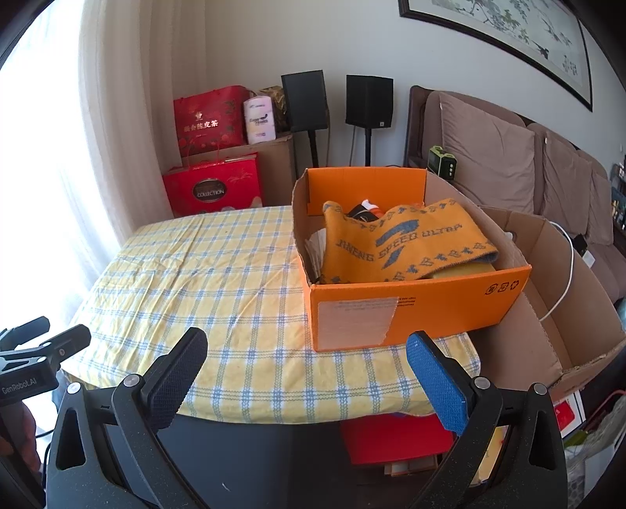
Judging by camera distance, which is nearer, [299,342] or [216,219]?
[299,342]

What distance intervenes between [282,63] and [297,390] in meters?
1.17

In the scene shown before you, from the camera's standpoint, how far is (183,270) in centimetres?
35.7

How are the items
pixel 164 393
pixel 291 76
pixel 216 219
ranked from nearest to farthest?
pixel 164 393 < pixel 216 219 < pixel 291 76

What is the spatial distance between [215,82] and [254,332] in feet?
3.76

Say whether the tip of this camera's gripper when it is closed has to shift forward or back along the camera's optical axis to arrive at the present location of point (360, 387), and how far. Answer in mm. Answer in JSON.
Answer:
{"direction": "forward", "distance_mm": 67}

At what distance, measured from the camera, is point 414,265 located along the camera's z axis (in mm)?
242

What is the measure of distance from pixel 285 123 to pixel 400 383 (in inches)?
36.91

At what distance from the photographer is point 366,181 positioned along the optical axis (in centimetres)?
41.8

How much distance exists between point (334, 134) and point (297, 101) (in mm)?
333

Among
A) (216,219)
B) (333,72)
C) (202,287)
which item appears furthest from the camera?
(333,72)

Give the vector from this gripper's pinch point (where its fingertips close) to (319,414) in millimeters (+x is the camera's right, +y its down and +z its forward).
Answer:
(10, 100, 54)

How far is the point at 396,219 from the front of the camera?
0.986ft

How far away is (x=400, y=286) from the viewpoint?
0.565 ft

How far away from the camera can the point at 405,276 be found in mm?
244

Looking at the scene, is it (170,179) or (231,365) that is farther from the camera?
(170,179)

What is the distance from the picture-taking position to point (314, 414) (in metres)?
0.18

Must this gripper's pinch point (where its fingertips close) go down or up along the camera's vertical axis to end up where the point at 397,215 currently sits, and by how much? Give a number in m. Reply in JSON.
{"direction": "up", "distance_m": 0.096}

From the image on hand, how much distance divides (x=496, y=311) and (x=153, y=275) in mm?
495

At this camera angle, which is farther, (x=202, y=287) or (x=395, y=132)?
(x=395, y=132)

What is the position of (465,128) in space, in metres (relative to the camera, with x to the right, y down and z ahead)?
(0.622, -0.514, 0.687)

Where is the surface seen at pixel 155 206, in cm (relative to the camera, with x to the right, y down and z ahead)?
(-43.5, -15.3, 58.5)

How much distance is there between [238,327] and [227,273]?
106 mm

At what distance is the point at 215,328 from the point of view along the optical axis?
0.867 feet

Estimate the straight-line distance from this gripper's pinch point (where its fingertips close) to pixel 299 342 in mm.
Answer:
125

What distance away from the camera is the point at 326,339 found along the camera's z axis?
216 millimetres

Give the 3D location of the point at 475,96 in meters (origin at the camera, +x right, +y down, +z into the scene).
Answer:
(0.847, -0.821, 0.771)
